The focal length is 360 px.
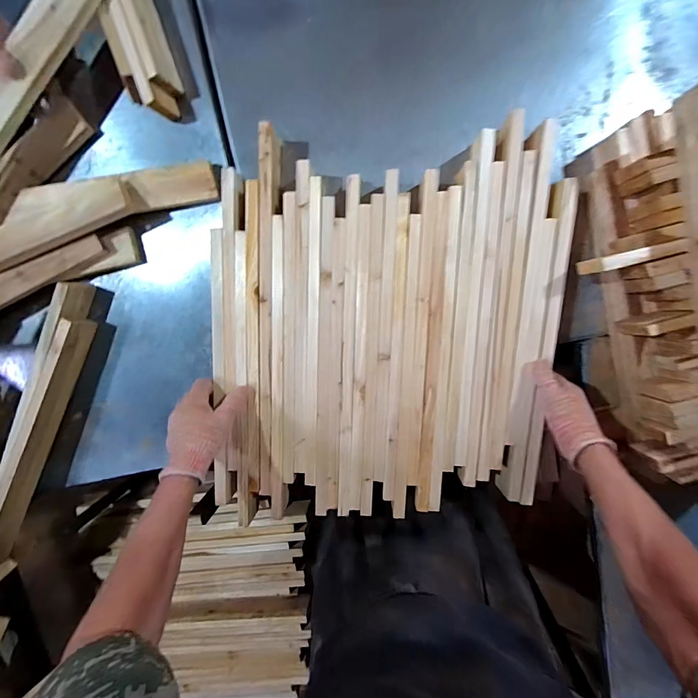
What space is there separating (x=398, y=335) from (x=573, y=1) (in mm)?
561

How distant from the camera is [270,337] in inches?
22.16

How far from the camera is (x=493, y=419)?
0.564m

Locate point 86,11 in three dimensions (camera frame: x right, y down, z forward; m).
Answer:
(-0.372, -0.478, 0.508)

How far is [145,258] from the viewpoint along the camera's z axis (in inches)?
24.40

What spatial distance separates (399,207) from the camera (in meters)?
0.533

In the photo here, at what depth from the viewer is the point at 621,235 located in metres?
0.520

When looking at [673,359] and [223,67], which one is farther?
[223,67]

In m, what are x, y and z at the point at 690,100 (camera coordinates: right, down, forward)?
(0.396, -0.288, 0.416)

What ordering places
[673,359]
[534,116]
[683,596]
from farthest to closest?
[534,116] → [673,359] → [683,596]

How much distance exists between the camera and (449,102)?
566 mm

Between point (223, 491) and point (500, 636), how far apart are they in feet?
1.419

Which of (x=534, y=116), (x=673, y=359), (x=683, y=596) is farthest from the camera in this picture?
(x=534, y=116)

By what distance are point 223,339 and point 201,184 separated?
0.256 m

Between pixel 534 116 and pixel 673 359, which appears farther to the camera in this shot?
pixel 534 116

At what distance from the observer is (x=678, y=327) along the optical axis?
0.468 m

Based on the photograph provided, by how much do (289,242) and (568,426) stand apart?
47.8cm

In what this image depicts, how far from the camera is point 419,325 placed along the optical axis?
1.816 feet

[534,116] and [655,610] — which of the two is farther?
[534,116]

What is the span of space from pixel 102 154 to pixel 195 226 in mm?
196

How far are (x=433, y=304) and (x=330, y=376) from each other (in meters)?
0.195

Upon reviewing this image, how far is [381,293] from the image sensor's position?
1.816 feet

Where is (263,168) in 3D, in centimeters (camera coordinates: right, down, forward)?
(-12.7, -26.9, 53.4)
